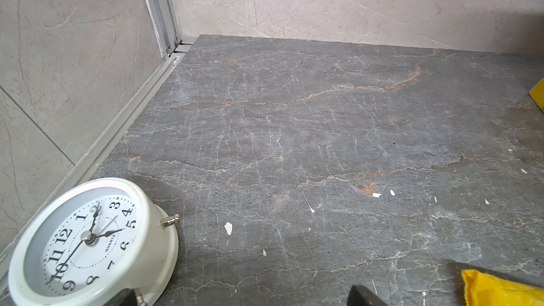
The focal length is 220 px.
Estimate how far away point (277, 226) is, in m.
0.18
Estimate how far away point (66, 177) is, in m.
0.28
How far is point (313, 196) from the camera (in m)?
0.19
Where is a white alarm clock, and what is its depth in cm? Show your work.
Pixel: (99, 244)
Edge pixels: (36, 217), (155, 301)
Span in pixels = √((155 - 36)² + (301 - 217)²) = 146 px
Real span ≈ 9.1 cm
Depth = focal length · real span / span in pixels = 220 · 9.1 / 146 = 13.7 cm
